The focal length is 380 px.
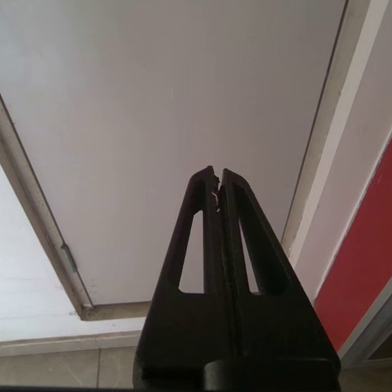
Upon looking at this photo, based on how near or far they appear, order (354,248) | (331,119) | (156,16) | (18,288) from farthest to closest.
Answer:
(18,288) → (354,248) → (331,119) → (156,16)

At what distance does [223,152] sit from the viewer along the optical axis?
689mm

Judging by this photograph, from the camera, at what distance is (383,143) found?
2.086ft

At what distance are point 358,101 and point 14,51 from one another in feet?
1.696

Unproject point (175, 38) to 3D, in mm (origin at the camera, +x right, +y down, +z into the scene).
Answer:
(-28, -223, 532)

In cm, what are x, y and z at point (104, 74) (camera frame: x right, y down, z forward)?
(-13.8, -18.4, 56.7)

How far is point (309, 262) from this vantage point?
2.909ft

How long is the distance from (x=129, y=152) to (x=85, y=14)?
246 millimetres

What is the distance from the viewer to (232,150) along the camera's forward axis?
688 mm

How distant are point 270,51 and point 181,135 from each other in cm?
19.9

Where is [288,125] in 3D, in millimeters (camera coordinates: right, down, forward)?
(159, -121, 650)

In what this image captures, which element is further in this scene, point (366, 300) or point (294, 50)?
point (366, 300)

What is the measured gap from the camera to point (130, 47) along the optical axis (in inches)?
21.18

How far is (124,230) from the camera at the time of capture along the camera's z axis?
2.771ft

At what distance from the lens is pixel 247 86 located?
0.593 meters

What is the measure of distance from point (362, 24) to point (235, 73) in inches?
7.28

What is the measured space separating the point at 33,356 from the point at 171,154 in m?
0.914

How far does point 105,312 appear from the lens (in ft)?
3.607

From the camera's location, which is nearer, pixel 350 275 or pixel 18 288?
pixel 350 275

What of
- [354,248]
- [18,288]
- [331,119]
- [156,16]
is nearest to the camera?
[156,16]

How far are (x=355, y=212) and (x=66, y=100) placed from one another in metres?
0.575

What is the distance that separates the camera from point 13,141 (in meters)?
0.650

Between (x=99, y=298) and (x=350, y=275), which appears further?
(x=99, y=298)
